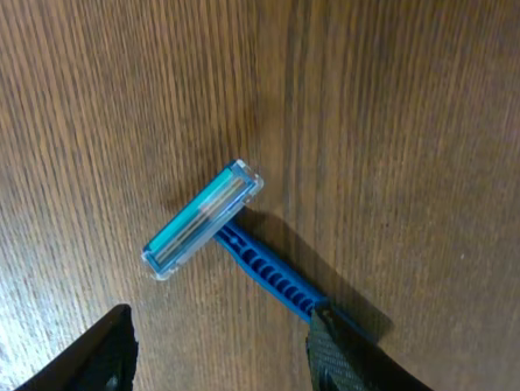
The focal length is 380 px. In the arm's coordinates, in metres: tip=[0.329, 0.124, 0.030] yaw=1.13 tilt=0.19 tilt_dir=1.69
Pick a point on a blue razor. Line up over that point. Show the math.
Blue razor: pixel (204, 222)
Going straight down, the gripper lands at: (202, 243)
Gap right in the picture ≈ -0.001 m
Gap up in the picture ≈ 0.017 m
Picture right, in the arm's axes = (cos(yaw), sin(yaw)) = (cos(1.13), sin(1.13)) = (0.427, 0.904)
Picture up, in the arm's axes = (-sin(yaw), cos(yaw)) = (-0.904, 0.427)
Move = gap right × picture right + gap up × picture up = -0.001 × (0.427, 0.904) + 0.017 × (-0.904, 0.427) = (-0.016, 0.006) m
New position = tip + move = (0.329, 0.124) + (-0.016, 0.006) = (0.313, 0.130) m
Length of the move = √((-0.016)² + 0.006²) = 0.017 m
Lined up already (within 0.02 m)? 0.017 < 0.02, so yes
